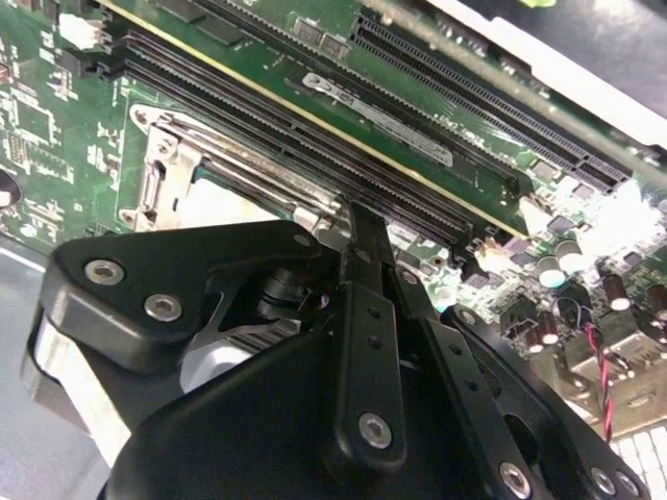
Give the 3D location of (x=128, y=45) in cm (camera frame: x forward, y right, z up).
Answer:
(13.4, -6.7, 6.6)

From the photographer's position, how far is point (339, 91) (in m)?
0.119

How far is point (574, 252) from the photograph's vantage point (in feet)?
0.466

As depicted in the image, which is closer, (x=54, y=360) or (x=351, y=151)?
(x=54, y=360)

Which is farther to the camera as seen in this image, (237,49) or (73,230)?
(73,230)

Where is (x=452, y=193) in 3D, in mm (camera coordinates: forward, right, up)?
(110, 32, 15)

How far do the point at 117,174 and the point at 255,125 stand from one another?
7.5cm

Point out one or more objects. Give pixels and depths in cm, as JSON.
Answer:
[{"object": "cpu", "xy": [224, 199], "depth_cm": 16.3}, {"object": "socket", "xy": [157, 177], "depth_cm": 16.6}]

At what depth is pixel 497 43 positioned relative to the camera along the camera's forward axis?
0.052 meters

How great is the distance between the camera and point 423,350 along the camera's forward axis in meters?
0.094

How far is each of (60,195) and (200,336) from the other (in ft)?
0.491

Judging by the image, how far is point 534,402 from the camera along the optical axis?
0.313 feet

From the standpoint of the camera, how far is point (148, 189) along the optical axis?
17.1 cm

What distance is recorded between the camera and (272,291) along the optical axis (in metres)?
0.111

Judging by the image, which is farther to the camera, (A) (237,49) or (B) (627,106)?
(A) (237,49)

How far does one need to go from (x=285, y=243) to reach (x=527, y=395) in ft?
0.230

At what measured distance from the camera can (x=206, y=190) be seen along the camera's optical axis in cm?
16.2

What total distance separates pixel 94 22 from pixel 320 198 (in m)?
0.090
